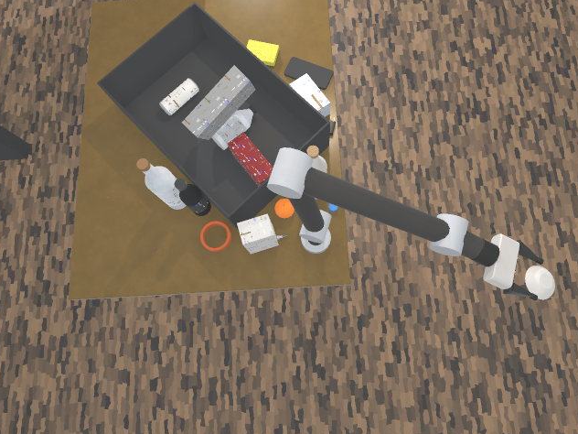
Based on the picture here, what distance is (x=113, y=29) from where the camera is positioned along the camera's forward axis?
1.619 metres

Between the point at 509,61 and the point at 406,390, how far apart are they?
65.75 inches

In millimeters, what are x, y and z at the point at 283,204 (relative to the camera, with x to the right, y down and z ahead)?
(-15, -38, 1344)

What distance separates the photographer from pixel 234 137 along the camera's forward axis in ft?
4.699

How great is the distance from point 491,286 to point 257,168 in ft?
4.121

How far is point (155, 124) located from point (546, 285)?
123.5cm

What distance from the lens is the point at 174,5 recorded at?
162.9cm

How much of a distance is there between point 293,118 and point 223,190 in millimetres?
332

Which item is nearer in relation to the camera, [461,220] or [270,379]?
[461,220]

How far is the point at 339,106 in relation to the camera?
2.234 m

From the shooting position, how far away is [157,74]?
1534 mm

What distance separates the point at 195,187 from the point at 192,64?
20.68 inches

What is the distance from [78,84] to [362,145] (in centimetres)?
151.3

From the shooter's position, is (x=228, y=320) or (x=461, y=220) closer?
(x=461, y=220)

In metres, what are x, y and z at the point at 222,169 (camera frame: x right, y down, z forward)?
(-0.214, -0.153, 1.453)

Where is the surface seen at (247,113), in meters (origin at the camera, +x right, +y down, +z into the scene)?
(-0.133, -0.330, 1.435)

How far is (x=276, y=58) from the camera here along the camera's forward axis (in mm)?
1534

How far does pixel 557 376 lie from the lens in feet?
6.103

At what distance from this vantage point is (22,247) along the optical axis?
2159 millimetres

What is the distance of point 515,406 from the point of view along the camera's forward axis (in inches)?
72.55
